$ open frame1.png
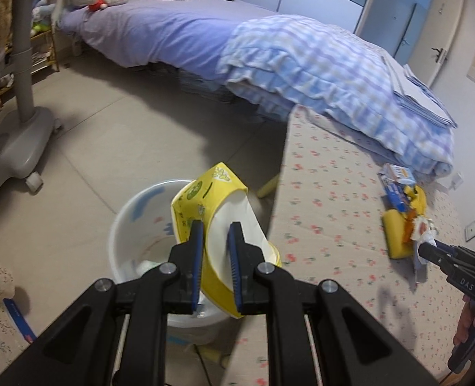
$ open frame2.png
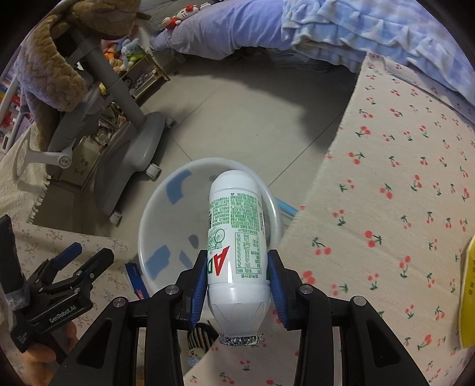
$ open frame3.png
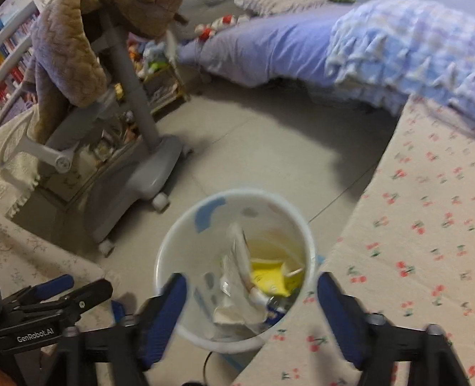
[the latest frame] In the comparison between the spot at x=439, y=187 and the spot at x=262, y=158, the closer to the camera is the spot at x=439, y=187.
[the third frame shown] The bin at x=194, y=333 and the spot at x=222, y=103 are 1.214 meters apart.
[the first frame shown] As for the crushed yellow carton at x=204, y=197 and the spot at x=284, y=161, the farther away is the spot at x=284, y=161.
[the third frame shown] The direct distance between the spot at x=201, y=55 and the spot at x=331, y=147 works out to 0.911 meters.
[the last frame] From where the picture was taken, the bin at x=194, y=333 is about 0.191 meters away.
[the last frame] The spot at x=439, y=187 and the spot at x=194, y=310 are 0.338 meters apart.
